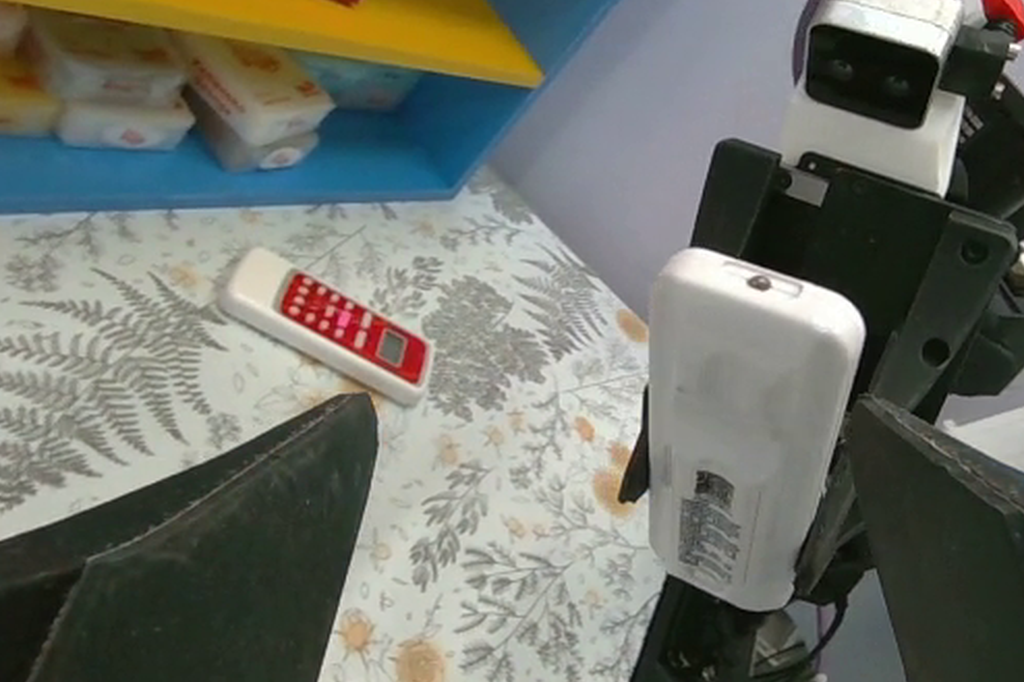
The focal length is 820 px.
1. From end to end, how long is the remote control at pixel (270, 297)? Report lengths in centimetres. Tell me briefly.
I'd say 12.9 centimetres.
